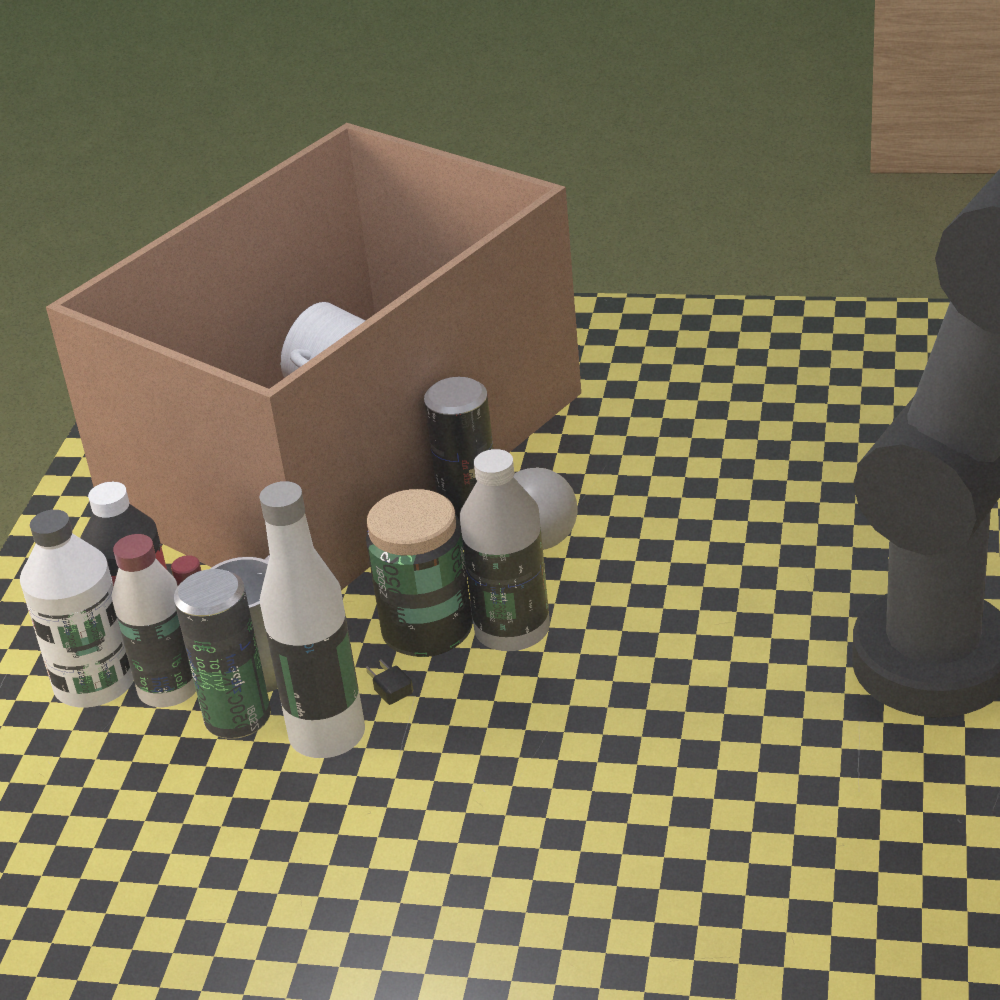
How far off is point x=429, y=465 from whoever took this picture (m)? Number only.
1.72
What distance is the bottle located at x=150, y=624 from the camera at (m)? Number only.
1.53
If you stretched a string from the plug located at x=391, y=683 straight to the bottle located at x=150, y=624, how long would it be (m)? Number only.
0.19
